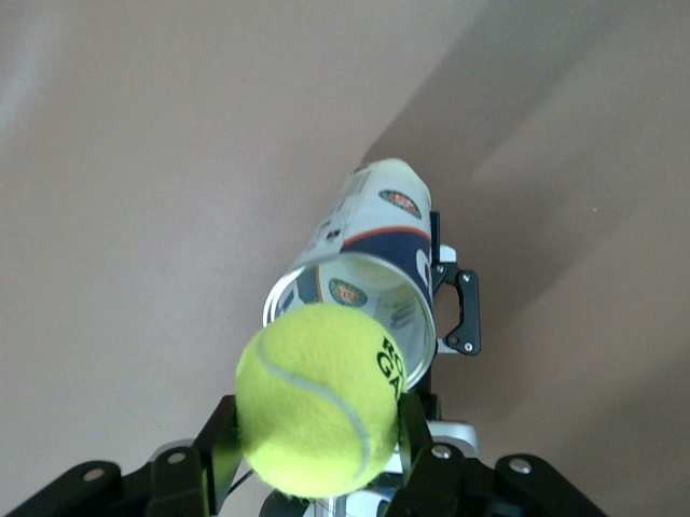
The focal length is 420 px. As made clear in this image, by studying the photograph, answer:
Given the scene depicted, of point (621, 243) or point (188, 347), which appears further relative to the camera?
point (188, 347)

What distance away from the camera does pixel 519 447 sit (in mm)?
476

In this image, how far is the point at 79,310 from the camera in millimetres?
443

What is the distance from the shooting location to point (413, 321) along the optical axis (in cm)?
19.0

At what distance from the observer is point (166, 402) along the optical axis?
0.490m

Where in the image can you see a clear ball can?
(367, 253)

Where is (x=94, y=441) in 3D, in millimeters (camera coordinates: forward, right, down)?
(532, -326, 233)

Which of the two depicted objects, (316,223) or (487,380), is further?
(487,380)

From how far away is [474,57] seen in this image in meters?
0.311

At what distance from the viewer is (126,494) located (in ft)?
0.342

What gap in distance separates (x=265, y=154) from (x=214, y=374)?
0.838 feet

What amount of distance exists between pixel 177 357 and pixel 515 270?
1.193ft

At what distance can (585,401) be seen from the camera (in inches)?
17.31

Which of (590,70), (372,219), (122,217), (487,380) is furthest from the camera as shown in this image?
(487,380)

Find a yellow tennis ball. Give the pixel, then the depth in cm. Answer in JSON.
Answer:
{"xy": [319, 399], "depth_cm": 12.4}

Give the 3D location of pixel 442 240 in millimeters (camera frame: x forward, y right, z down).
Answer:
(377, 86, -18)

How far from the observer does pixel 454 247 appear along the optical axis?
0.378 metres

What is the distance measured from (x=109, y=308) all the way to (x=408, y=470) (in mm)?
412

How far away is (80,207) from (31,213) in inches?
2.09
